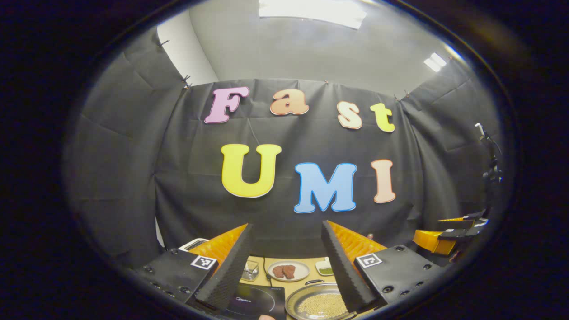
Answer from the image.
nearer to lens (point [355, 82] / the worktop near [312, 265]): worktop near [312, 265]
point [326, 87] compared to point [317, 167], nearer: point [317, 167]
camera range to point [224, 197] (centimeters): 76
